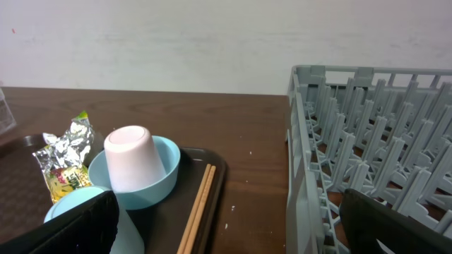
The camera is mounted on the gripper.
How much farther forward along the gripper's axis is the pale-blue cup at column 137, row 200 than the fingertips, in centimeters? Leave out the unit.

15

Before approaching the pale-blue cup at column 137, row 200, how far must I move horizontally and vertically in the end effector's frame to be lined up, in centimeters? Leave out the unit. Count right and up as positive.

[-11, -13]

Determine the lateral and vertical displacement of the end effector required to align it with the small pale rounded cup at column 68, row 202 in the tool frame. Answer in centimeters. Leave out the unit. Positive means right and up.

[-14, -8]

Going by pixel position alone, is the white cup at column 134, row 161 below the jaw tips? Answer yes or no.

no

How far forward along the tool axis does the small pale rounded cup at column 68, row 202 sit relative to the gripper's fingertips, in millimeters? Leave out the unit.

84

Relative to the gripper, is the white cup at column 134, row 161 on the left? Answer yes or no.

yes

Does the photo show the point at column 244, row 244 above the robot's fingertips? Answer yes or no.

no

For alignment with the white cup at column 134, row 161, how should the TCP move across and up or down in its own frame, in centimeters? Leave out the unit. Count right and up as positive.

[-11, -8]

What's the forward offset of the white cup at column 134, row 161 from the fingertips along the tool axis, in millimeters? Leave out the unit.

160

